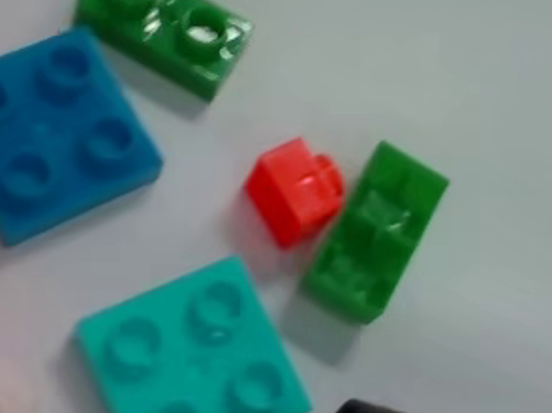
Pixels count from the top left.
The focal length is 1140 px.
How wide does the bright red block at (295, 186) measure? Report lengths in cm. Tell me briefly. About 1.7 cm.
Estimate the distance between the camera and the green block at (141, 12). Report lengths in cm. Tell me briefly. Maybe 21.6 cm.
